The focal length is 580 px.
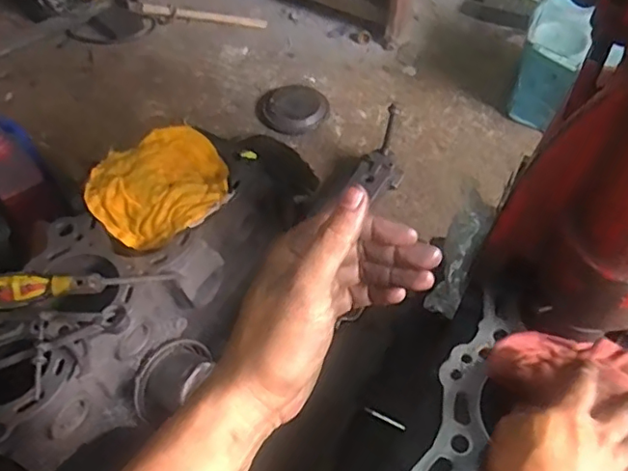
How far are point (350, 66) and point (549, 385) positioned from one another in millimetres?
903

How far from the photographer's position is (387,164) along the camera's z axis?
98.9 centimetres

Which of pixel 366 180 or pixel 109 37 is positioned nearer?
pixel 366 180

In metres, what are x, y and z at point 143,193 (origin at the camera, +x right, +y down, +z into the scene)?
(-0.194, -0.048, 0.660)

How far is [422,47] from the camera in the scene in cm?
124.6

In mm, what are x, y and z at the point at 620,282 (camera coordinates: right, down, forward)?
(208, 32, 385)

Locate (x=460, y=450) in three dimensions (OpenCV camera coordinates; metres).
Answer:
(0.116, 0.170, 0.451)

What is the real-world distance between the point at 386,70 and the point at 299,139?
27.5 cm

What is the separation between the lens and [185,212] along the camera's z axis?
649mm

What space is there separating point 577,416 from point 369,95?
0.874 metres

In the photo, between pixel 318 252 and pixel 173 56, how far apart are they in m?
1.067

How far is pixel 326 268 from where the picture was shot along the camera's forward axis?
288 millimetres

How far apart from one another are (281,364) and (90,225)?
0.443 m

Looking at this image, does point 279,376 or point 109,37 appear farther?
point 109,37

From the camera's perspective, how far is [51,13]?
123.1 cm

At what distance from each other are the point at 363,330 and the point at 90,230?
419mm

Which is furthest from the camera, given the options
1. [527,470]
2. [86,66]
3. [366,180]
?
[86,66]

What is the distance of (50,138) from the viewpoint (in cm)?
116.4

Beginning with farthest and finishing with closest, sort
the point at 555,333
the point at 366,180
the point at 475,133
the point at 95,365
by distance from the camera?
the point at 475,133
the point at 366,180
the point at 95,365
the point at 555,333

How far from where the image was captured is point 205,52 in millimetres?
1224

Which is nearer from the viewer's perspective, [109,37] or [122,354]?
[122,354]

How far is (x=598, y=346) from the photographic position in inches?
19.17

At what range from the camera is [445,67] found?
3.971ft
